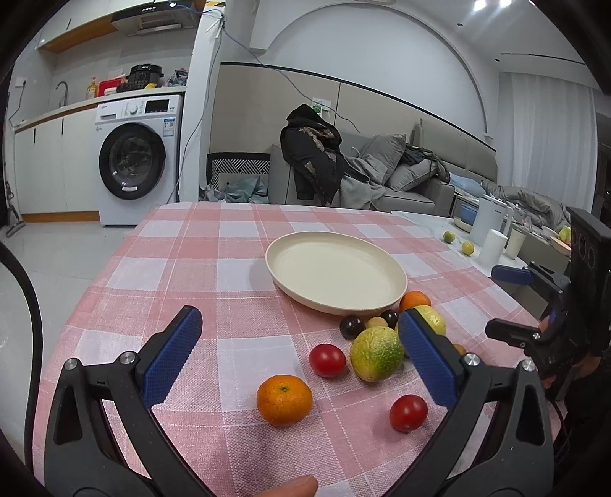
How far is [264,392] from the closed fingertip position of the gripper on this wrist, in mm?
71

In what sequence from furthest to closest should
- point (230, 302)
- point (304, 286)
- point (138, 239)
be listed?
point (138, 239) → point (304, 286) → point (230, 302)

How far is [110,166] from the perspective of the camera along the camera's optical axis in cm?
103.6

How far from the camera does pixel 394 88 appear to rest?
186.6 centimetres

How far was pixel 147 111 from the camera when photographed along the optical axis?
3.330 feet

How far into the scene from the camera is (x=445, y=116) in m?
2.086

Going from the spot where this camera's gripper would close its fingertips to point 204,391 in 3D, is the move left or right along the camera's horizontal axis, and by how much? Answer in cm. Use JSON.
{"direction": "left", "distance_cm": 7.4}

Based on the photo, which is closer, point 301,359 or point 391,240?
point 301,359

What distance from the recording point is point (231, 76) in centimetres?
153.9

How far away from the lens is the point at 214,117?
164.3cm

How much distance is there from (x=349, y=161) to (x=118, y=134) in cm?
149.9

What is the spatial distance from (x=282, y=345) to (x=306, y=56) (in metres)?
2.228

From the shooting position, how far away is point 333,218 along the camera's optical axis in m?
0.556

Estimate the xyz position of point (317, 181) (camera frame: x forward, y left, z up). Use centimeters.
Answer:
(113.4, -8.7, 29.4)

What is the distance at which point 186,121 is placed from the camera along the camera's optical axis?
115.4cm

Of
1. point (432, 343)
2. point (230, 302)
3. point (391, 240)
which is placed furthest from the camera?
point (391, 240)

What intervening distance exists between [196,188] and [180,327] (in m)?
1.424

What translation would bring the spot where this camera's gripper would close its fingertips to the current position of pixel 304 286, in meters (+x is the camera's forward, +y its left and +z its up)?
(0.162, -0.006, -0.022)

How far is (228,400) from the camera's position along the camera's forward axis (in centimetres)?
14.3

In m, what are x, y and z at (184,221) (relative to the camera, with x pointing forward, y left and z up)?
(0.424, 0.228, 0.039)

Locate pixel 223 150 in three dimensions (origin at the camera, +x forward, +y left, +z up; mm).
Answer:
(1766, 630, 746)

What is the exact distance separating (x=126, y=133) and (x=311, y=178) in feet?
3.739

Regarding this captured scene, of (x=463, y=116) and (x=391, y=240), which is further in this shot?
(x=463, y=116)

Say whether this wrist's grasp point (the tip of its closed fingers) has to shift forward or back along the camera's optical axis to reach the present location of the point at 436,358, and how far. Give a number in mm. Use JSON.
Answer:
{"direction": "back", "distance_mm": 63}

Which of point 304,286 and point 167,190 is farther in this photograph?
point 167,190

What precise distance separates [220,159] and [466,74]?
10.821ft

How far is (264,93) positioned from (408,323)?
2.046m
